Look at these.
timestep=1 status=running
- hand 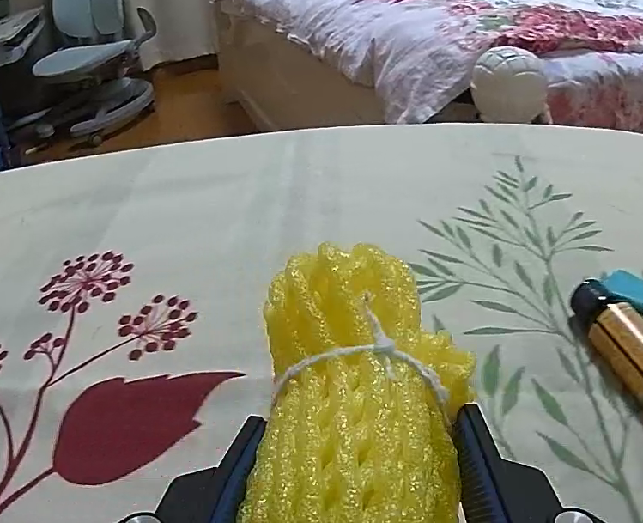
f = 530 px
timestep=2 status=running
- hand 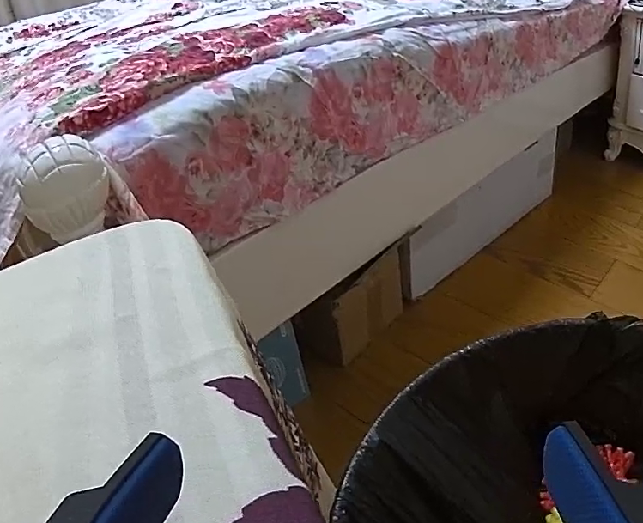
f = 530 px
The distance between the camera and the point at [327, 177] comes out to 29 inches.
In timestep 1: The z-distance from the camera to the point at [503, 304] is 9 inches.
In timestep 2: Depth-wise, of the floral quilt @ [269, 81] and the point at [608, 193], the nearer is the floral quilt @ [269, 81].
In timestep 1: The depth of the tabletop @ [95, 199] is 14 inches.
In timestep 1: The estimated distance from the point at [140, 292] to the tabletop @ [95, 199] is 5 inches.
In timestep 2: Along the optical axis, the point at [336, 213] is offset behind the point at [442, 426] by 21 inches.
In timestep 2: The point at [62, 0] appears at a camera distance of 91 inches.
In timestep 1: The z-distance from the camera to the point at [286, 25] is 42 inches.
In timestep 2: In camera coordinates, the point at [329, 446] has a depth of 35 inches.
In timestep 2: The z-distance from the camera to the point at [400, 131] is 32 inches.
